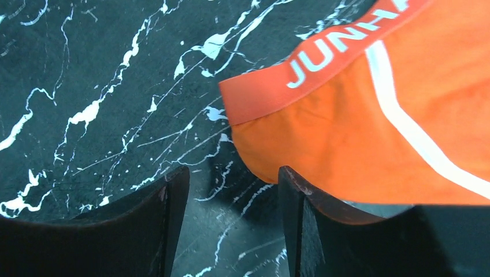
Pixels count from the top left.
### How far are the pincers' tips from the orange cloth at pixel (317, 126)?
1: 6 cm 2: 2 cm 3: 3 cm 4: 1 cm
1: 6 cm

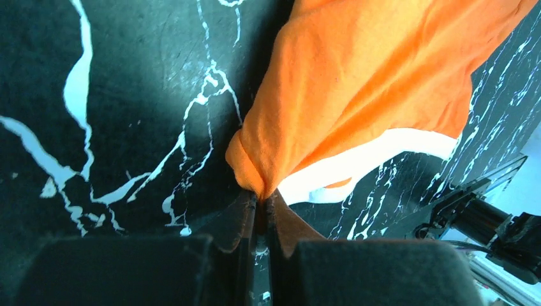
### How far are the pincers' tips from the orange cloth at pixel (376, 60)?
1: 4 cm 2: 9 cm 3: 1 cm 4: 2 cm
2: 9 cm

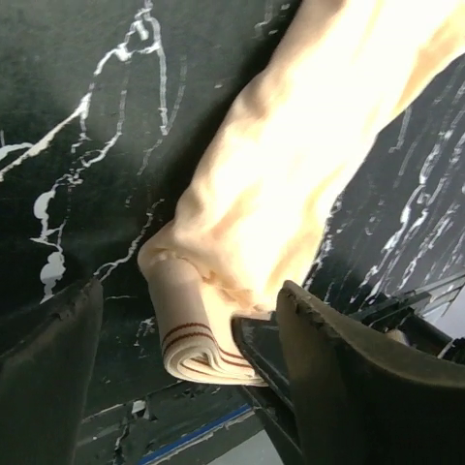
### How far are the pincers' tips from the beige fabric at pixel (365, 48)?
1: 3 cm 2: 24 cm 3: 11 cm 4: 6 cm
3: 11 cm

